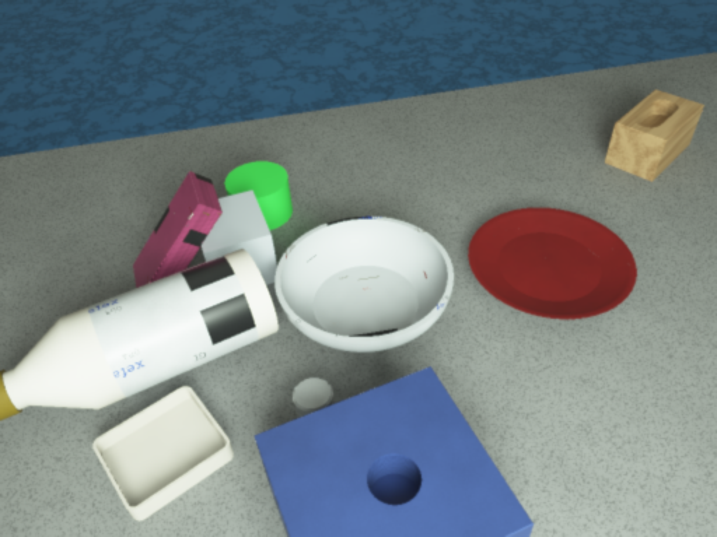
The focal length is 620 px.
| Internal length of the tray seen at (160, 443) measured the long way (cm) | 6.5 cm |
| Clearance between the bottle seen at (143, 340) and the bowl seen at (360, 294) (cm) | 0.7 cm |
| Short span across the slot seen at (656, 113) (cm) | 2.4 cm |
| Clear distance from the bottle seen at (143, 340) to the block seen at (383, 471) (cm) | 9.3 cm |
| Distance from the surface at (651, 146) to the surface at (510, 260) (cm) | 18.2 cm |
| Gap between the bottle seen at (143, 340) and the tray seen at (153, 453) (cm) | 1.0 cm |
